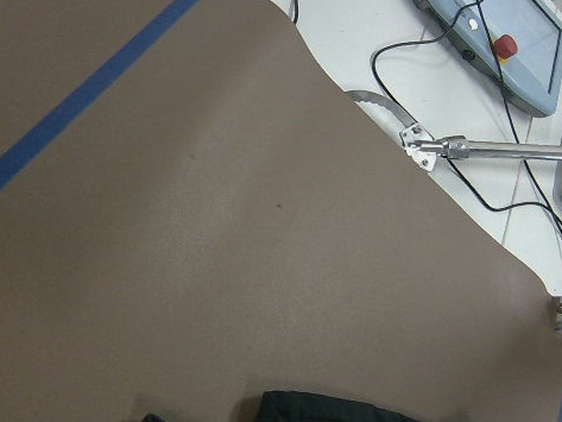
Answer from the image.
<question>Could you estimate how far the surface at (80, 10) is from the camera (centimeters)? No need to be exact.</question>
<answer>~30 centimeters.</answer>
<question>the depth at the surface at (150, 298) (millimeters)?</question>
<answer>~268 millimeters.</answer>
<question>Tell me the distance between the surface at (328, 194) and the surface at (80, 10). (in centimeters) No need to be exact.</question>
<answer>~18 centimeters.</answer>
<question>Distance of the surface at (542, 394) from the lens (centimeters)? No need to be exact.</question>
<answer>~41 centimeters.</answer>
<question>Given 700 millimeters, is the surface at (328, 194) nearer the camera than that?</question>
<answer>Yep.</answer>
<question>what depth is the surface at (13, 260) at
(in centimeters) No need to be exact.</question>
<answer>~24 centimeters.</answer>
